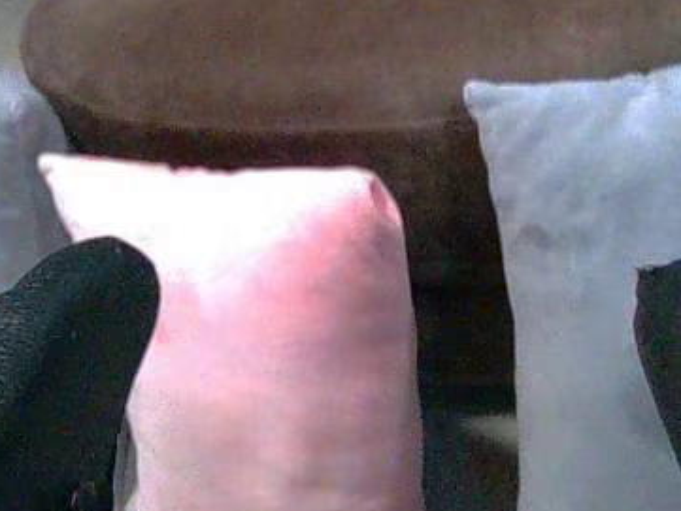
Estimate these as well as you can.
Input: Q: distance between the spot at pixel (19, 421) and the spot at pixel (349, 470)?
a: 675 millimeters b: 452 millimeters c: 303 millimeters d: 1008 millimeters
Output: b
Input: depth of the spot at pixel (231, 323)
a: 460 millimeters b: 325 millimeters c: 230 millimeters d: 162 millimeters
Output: a
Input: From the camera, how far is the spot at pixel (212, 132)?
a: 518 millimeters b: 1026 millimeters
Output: a
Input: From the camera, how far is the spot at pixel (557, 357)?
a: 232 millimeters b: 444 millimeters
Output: b
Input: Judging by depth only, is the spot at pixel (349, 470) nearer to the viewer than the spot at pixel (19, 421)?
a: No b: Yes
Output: a
